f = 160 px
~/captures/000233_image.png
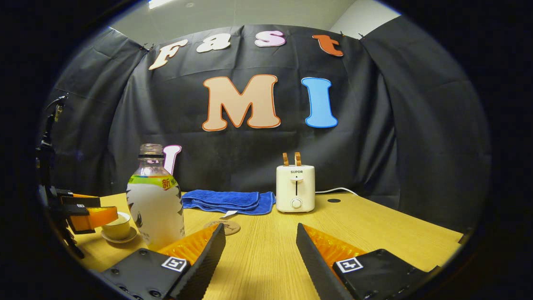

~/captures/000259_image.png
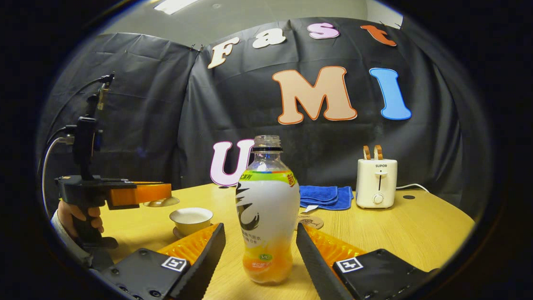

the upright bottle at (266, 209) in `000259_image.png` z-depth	10.3 cm
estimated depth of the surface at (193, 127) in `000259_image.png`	84.1 cm
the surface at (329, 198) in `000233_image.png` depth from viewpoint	49.0 cm
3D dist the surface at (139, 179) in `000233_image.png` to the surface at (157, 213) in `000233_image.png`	3.6 cm
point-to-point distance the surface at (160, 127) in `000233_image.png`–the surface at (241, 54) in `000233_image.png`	57.9 cm
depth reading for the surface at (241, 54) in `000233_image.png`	61.6 cm
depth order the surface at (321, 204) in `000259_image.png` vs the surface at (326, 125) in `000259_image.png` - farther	The surface at (326, 125) in `000259_image.png`
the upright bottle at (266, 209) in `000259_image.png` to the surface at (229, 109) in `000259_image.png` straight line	76.1 cm
